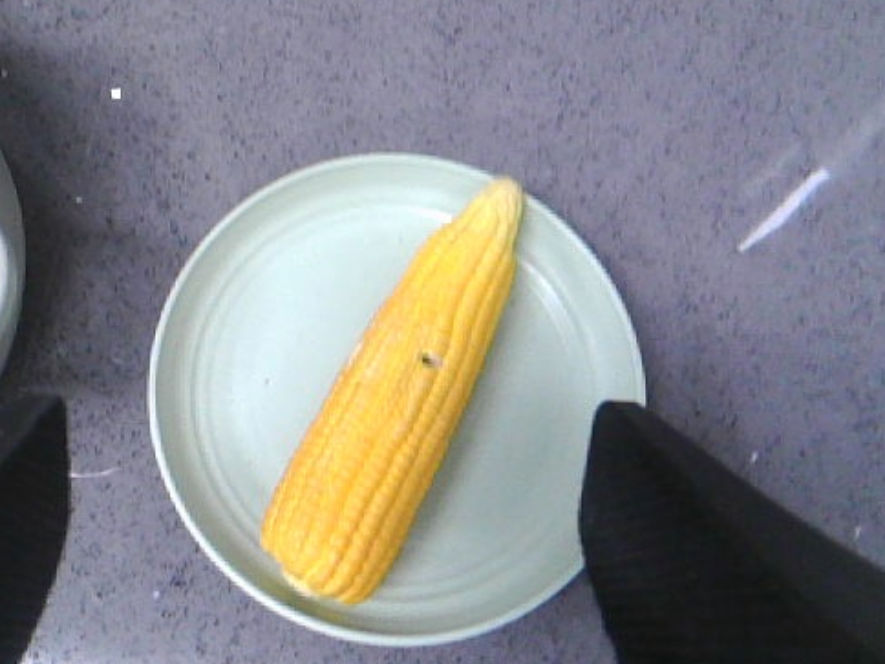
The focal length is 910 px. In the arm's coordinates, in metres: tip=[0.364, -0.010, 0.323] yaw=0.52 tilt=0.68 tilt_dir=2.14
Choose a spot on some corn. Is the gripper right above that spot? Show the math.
Corn: at (364, 463)
Where the gripper would land: (346, 503)
Offset right in the image ≈ 0.007 m
Offset up in the image ≈ 0.014 m
Image right, in the arm's axes = (cos(yaw), sin(yaw)) = (cos(0.52), sin(0.52)) = (0.868, 0.497)
Image up, in the arm's axes = (-sin(yaw), cos(yaw)) = (-0.497, 0.868)
Move = offset right × image right + offset up × image up = 0.007 × (0.868, 0.497) + 0.014 × (-0.497, 0.868) = (-0.001, 0.016) m
Target = tip + move = (0.364, -0.010) + (-0.001, 0.016) = (0.363, 0.006) m
Length of the move = √((-0.001)² + 0.016²) = 0.016 m
Lined up (within 0.02 m)? 0.016 < 0.02, so yes
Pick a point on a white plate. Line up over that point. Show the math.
White plate: at (267, 311)
Where the gripper would land: (346, 503)
Offset right in the image ≈ -0.034 m
Offset up in the image ≈ 0.079 m
Image right, in the arm's axes = (cos(yaw), sin(yaw)) = (cos(0.52), sin(0.52)) = (0.868, 0.497)
Image up, in the arm's axes = (-sin(yaw), cos(yaw)) = (-0.497, 0.868)
Move = offset right × image right + offset up × image up = -0.034 × (0.868, 0.497) + 0.079 × (-0.497, 0.868) = (-0.069, 0.052) m
Target = tip + move = (0.364, -0.010) + (-0.069, 0.052) = (0.295, 0.042) m
Length of the move = √((-0.069)² + 0.052²) = 0.086 m
Already lined up (within 0.02 m)? 0.086 ≥ 0.02, so no
